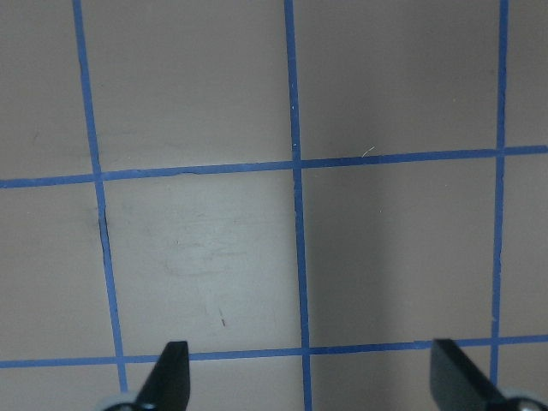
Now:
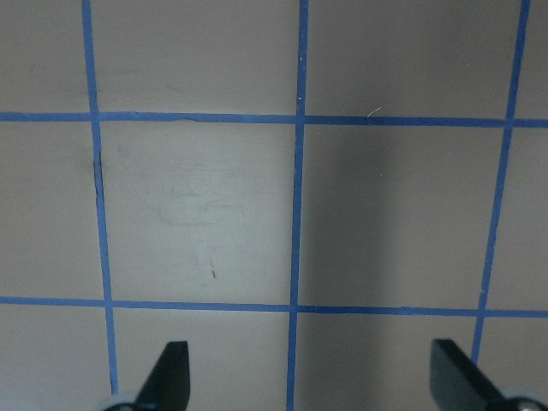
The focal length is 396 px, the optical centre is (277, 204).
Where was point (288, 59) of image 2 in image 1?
[280, 109]
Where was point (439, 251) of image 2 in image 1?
[446, 282]
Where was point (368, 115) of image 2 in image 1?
[362, 155]
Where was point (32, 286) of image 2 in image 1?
[43, 348]
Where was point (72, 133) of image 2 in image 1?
[77, 194]
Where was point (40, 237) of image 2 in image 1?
[50, 298]
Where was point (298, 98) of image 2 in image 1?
[293, 145]
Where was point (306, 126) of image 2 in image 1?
[303, 170]
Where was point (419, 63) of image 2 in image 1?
[406, 103]
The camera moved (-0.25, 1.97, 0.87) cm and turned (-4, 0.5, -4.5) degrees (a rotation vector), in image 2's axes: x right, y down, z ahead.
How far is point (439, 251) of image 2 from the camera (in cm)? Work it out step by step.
Same point in image 1: (446, 282)
Lens distortion: small
With the camera's turn undone = (446, 282) rotated by (4, -0.5, 4.5) degrees = (434, 266)
Shift in y = 266 − 251 = 15 px
Pixels from centre = 266 − 204 = 62 px
Depth = (focal length × move down − pixels from centre × move ahead) / shift = (396 × 1.97 − 62 × 0.87) / 15 = (780.12 − 53.94) / 15 = 726.18 / 15 = 48.4 cm
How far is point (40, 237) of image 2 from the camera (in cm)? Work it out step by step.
Same point in image 1: (50, 298)
Lens distortion: small
With the camera's turn undone = (50, 298) rotated by (4, -0.5, 4.5) degrees = (43, 252)
Shift in y = 252 − 237 = 15 px
Pixels from centre = 252 − 204 = 48 px
Depth = (focal length × move down − pixels from centre × move ahead) / shift = (396 × 1.97 − 48 × 0.87) / 15 = (780.12 − 41.76) / 15 = 738.36 / 15 = 49.2 cm
